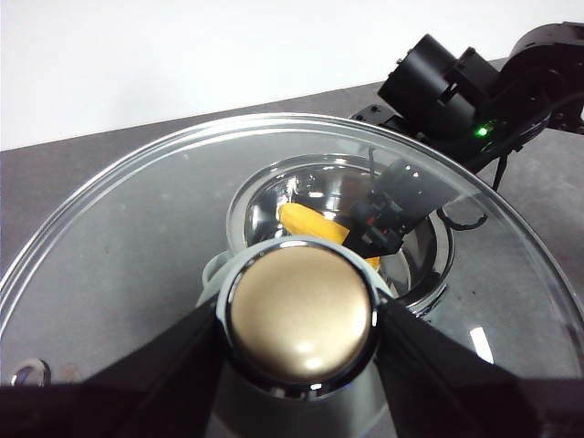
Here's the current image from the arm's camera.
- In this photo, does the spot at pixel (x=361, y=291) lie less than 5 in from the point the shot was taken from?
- yes
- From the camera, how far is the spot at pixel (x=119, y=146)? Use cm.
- ~73.1 cm
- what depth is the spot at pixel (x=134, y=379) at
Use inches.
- ~3.2 in
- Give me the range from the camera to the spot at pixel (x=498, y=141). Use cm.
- ~31.5 cm
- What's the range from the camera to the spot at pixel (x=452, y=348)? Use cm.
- ~9.2 cm
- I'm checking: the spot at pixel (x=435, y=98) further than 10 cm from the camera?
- yes
